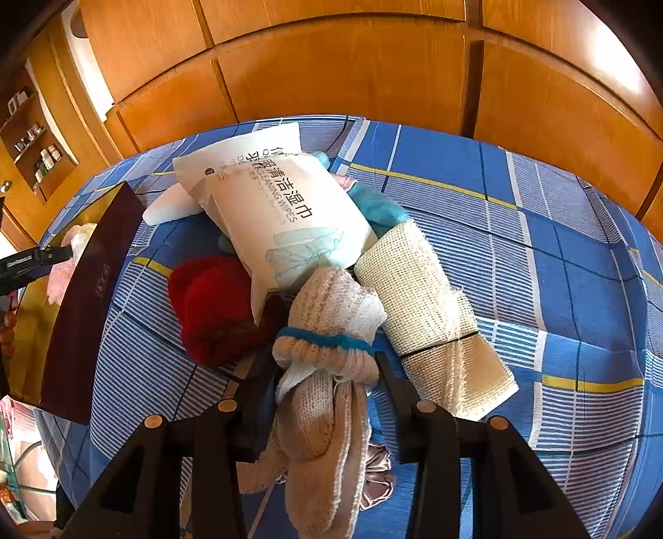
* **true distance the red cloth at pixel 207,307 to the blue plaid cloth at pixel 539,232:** 10.2 in
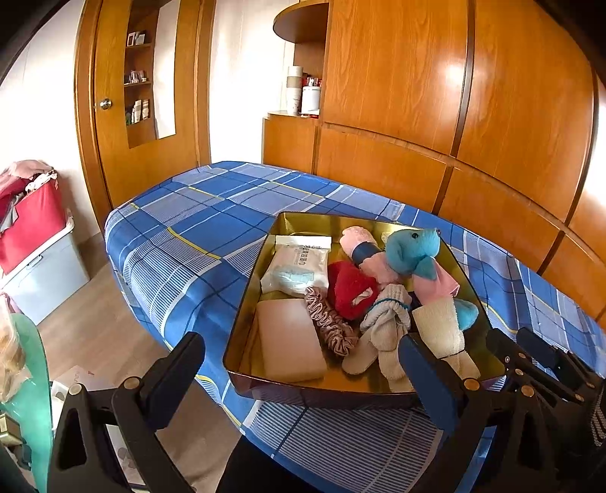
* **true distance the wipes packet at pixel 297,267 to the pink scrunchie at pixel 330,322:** 3.5 in
